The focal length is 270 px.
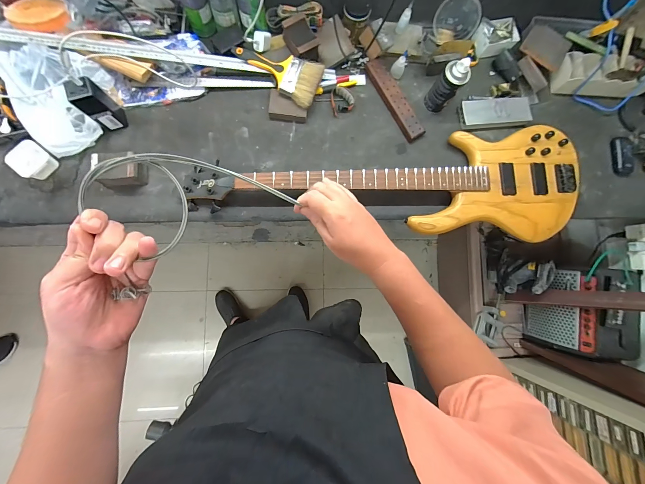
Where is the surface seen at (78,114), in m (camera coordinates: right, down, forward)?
(-0.611, -0.318, 0.685)

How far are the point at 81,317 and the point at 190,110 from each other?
64.1 cm

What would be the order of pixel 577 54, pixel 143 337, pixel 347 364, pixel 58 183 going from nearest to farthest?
1. pixel 347 364
2. pixel 58 183
3. pixel 577 54
4. pixel 143 337

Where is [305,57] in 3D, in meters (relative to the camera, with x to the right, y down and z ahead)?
(-0.045, -0.487, 0.723)

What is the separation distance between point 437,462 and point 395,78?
86.4 centimetres

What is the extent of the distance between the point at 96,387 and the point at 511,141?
0.996 meters

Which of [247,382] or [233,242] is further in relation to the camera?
[233,242]

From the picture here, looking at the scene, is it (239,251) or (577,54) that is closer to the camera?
(577,54)

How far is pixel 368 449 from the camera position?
205 mm

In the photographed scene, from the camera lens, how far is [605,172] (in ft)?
2.644

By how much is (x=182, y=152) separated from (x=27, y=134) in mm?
348

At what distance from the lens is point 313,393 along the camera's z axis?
0.267 metres

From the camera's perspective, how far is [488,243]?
1166 millimetres

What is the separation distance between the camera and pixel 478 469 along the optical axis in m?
0.189

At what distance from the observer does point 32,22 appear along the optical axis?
604 millimetres

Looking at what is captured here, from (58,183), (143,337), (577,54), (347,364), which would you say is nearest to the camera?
(347,364)

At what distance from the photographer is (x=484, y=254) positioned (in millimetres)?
1157

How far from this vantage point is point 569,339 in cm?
95.2

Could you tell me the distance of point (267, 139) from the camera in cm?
73.9

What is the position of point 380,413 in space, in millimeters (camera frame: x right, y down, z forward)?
(50, 146, 233)

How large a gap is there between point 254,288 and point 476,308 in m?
1.040

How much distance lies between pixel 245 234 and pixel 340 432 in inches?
51.67

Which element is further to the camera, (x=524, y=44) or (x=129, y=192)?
(x=524, y=44)
